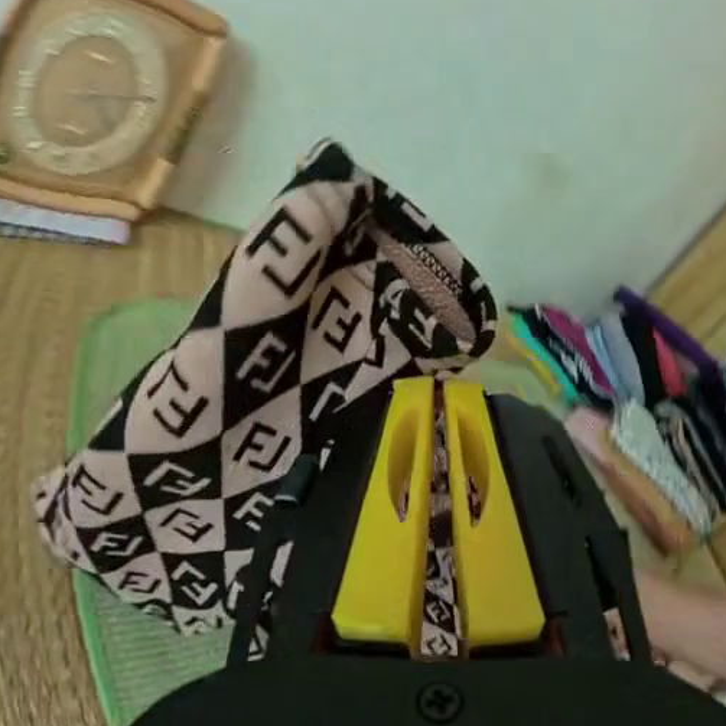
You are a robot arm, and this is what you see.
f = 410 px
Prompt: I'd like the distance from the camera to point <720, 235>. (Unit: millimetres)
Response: About 1508 millimetres.

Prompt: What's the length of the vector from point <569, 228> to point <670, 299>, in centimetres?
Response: 95.8 centimetres

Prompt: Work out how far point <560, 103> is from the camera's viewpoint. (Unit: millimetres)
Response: Looks like 901 millimetres.

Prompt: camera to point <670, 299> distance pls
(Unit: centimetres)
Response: Depth: 169.8 centimetres.

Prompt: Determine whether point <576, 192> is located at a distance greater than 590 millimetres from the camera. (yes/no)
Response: Yes.

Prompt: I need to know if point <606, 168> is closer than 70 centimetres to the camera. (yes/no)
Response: No.

